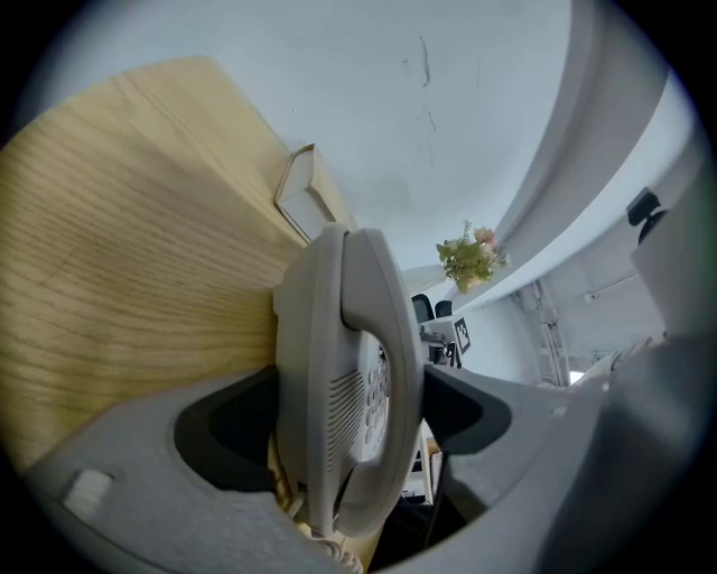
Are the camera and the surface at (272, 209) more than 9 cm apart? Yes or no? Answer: yes
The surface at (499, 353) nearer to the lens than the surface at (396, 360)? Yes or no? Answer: no
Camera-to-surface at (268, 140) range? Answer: 16.9 cm
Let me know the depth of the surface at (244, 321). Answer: 9.2 cm
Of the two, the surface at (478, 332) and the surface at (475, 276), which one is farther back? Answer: the surface at (478, 332)
